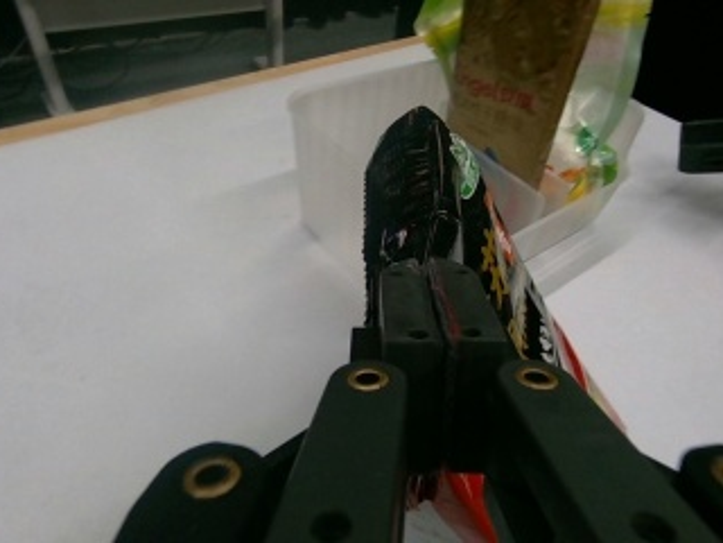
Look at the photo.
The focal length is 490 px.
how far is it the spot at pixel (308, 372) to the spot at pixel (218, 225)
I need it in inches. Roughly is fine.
5
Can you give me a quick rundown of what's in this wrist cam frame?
A black gripper is closed on a shiny black package with some red and gold printing. Behind it is a translucent plastic bin holding a brown package and some clear and green packaging. Everything is on a white tabletop.
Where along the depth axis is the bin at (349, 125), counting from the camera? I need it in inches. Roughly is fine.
13
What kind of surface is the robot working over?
It's a plain white tabletop with a wood-coloured edge.
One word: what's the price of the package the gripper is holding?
Unknown
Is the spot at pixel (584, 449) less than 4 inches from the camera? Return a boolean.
true
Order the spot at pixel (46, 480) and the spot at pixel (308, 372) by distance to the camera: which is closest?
spot at pixel (46, 480)
